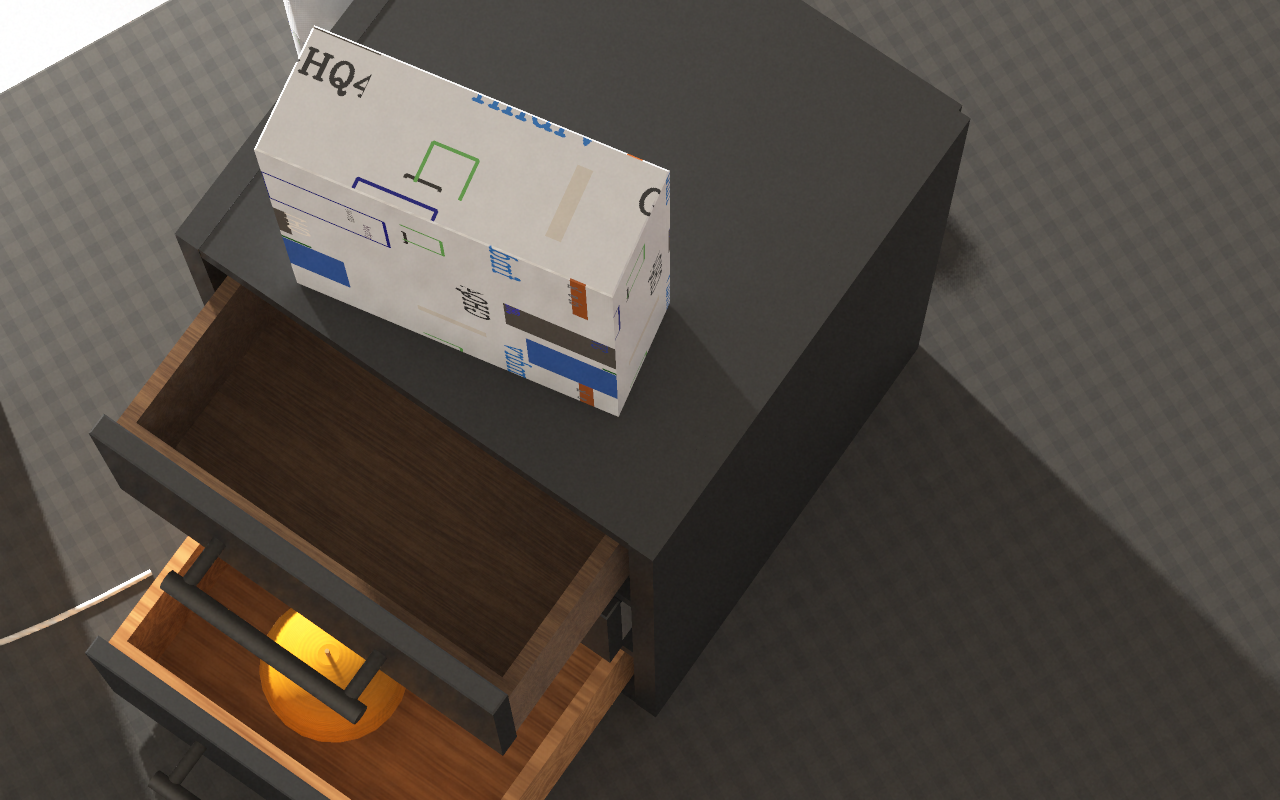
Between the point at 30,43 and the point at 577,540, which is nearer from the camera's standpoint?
the point at 577,540

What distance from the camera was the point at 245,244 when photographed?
1.868 meters

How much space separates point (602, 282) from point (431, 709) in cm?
61.1

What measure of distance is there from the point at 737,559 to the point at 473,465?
207 millimetres

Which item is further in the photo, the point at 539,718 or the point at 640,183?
the point at 539,718

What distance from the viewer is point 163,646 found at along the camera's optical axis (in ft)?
7.248

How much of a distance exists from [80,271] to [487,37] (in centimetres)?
48.7

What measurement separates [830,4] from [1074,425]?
11.65 inches

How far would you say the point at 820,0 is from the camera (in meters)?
2.336

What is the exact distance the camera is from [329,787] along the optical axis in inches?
82.89

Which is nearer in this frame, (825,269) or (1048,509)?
(825,269)

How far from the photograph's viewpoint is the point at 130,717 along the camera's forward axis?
2.227 metres

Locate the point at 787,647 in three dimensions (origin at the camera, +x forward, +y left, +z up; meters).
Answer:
(2.234, -0.085, -0.142)

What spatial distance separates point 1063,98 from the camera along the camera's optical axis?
231.8 cm

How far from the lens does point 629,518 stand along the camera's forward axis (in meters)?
1.832

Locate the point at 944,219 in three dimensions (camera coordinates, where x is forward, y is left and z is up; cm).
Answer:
(202.7, -15.9, 9.4)

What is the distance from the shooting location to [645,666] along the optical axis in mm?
2095
